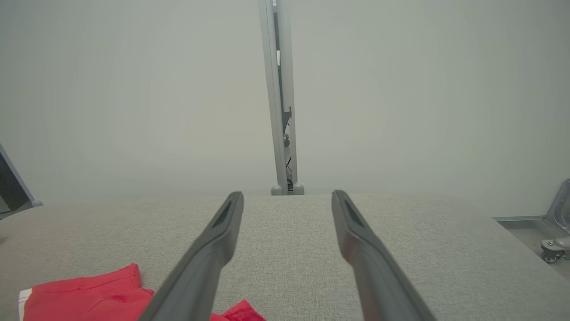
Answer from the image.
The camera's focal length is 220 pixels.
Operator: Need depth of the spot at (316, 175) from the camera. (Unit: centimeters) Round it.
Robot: 76
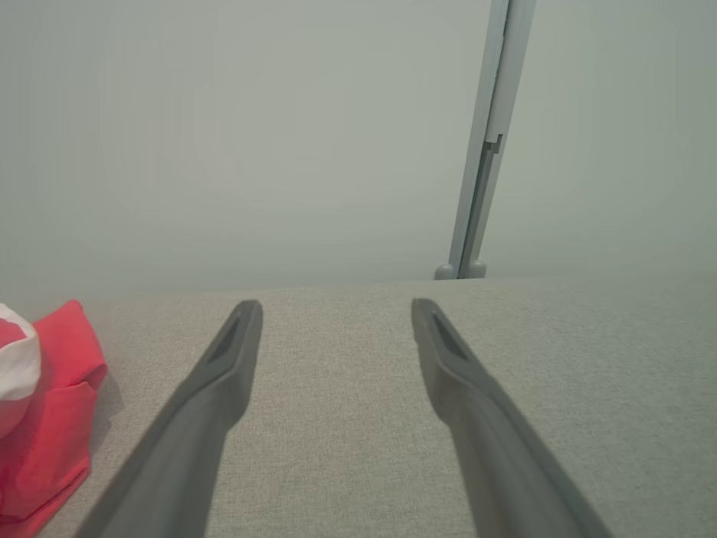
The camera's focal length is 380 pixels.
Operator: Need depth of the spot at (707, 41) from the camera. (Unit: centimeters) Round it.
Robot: 68
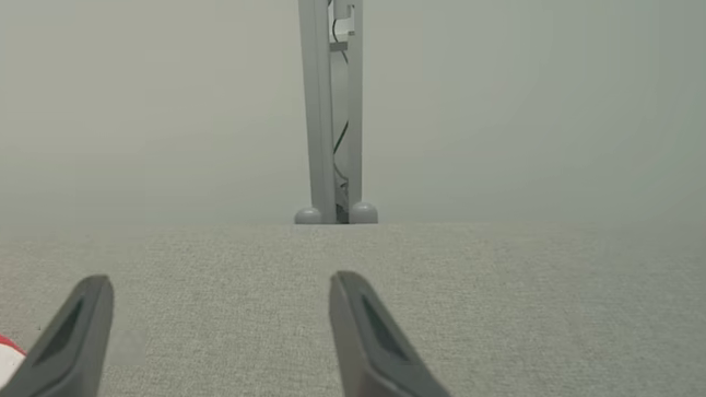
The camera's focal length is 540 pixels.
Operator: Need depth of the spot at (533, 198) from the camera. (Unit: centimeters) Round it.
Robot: 79
